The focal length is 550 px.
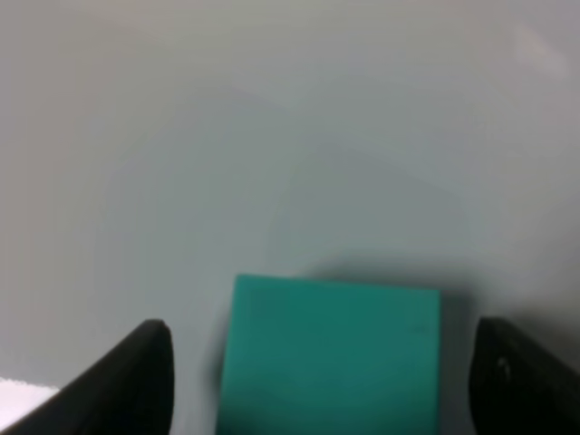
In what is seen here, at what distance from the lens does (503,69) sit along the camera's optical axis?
5.69 inches

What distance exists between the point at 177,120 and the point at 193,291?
0.046 m

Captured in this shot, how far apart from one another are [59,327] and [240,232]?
0.168 feet

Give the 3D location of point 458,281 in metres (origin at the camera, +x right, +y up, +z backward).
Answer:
(0.041, -0.016, -0.133)

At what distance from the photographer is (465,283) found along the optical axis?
0.133 meters

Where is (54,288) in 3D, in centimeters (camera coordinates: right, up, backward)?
(-6.0, -1.9, -14.2)

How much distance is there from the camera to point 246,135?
0.146 meters

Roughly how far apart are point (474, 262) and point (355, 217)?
30 millimetres

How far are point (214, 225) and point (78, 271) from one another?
0.037 m

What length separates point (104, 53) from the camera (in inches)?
6.12

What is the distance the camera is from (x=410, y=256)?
13.5 cm

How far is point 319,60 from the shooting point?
0.149 meters

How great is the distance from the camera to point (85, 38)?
157mm

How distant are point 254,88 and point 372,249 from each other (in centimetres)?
5.4

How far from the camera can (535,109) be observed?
14.2 cm

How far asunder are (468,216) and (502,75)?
0.039 meters

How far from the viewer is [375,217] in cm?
13.8

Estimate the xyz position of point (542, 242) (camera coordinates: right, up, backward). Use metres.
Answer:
(0.061, -0.007, -0.134)
